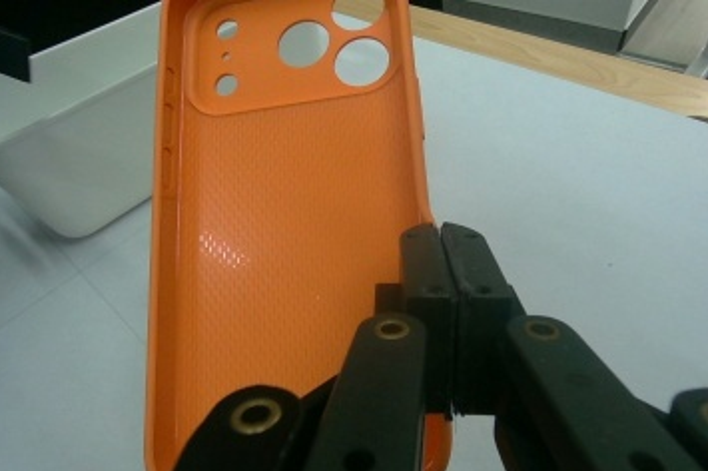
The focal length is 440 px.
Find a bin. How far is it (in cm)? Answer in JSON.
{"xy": [66, 150], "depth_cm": 27.9}
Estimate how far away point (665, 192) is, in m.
0.304
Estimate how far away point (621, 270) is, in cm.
26.8
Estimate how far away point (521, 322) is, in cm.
7.5
